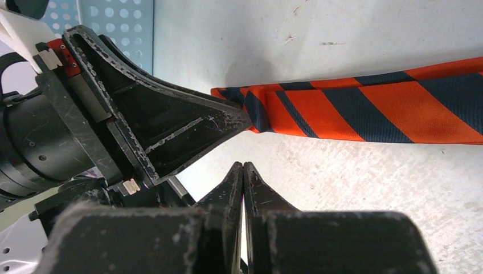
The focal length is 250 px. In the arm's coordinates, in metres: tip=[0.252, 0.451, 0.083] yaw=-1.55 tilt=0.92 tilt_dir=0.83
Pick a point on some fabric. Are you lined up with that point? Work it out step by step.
Fabric: at (418, 105)
Going straight down, the gripper lands at: (304, 139)
Error right in the picture: about 0.074 m
Error up in the picture: about 0.037 m
Picture right, in the arm's axes = (cos(yaw), sin(yaw)) = (cos(-1.55), sin(-1.55)) = (0.021, -1.000)
Picture up, in the arm's axes = (-sin(yaw), cos(yaw)) = (1.000, 0.021)
Move = error right * picture right + error up * picture up = 0.074 * (0.021, -1.000) + 0.037 * (1.000, 0.021) = (0.039, -0.073) m
New position = tip + move = (0.252, 0.451) + (0.039, -0.073) = (0.291, 0.378) m
Length of the move = sqrt(0.039^2 + (-0.073)^2) = 0.083 m
Lined up (within 0.02 m)? 0.083 >= 0.02, so no
